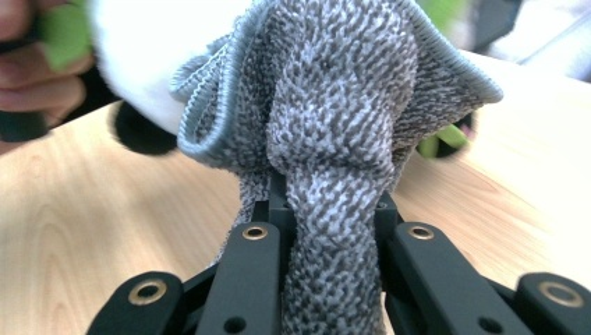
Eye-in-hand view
Q: distance between the spot at pixel x=384, y=110 and the cloth at x=335, y=105 (inches)? Use a full sentence.
The distance from the spot at pixel x=384, y=110 to the cloth at x=335, y=105 is 0.5 inches.
Need to know if the spot at pixel x=384, y=110 is further from the camera than the spot at pixel x=190, y=250.
no
Please determine how far apart the spot at pixel x=312, y=231 and the spot at pixel x=506, y=186 are. [inches] Use a full sentence.
The spot at pixel x=506, y=186 lies at a distance from the spot at pixel x=312, y=231 of about 8.5 inches.
For the log: distance between the spot at pixel x=190, y=250 and the spot at pixel x=60, y=264 (inches)? Use a full sentence.
The Euclidean distance from the spot at pixel x=190, y=250 to the spot at pixel x=60, y=264 measures 4.0 inches.
Tell me which of the spot at pixel x=60, y=264 and the cloth at x=335, y=105 sits nearer to the lens. Use a full sentence.
In this photo, of the spot at pixel x=60, y=264 and the cloth at x=335, y=105, the one closer to the camera is the cloth at x=335, y=105.
How much distance lies between the spot at pixel x=272, y=20 and the spot at pixel x=476, y=191, point to point (inches)? Use a full sentence.
As the crow flies, the spot at pixel x=272, y=20 to the spot at pixel x=476, y=191 is 8.3 inches.
1.9 inches — is the spot at pixel x=272, y=20 closer than that to the camera?
no
